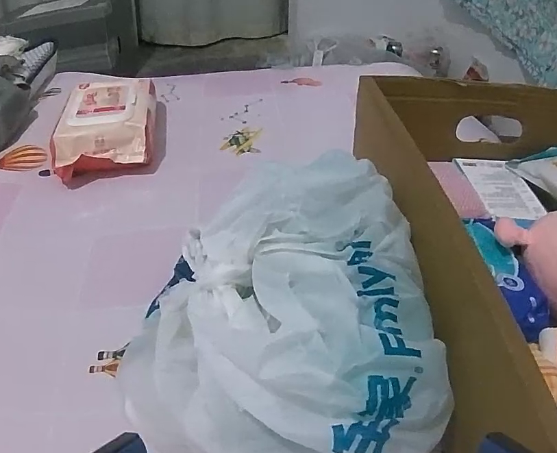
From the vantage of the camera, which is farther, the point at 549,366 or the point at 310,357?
the point at 549,366

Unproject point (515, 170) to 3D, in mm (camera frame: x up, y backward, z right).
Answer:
(69, -516, 257)

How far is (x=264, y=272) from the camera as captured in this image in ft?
0.900

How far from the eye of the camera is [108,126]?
0.535 metres

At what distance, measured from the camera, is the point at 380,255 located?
0.285 m

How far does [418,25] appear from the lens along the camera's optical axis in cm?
214.8

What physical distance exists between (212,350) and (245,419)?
1.57 inches

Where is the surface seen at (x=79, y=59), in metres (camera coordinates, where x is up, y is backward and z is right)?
(0.680, -1.829, -0.779)

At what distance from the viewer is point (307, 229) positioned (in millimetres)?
287

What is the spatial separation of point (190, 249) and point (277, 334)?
0.100m

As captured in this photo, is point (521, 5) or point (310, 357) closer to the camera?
point (310, 357)

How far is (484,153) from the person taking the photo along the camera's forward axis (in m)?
0.526

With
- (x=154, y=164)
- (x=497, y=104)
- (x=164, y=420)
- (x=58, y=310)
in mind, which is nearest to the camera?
(x=164, y=420)

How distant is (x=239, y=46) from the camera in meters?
2.433

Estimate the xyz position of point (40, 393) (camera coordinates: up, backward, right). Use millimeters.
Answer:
(-112, -321, -172)

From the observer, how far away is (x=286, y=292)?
0.853 feet

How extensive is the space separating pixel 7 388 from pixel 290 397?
23.0 cm

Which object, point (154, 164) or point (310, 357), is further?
point (154, 164)

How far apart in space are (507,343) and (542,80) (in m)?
1.410

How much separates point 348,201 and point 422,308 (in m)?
0.077

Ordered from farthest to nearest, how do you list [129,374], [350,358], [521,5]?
[521,5], [129,374], [350,358]

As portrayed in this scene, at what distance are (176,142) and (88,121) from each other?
0.112 metres

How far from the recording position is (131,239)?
1.507 feet
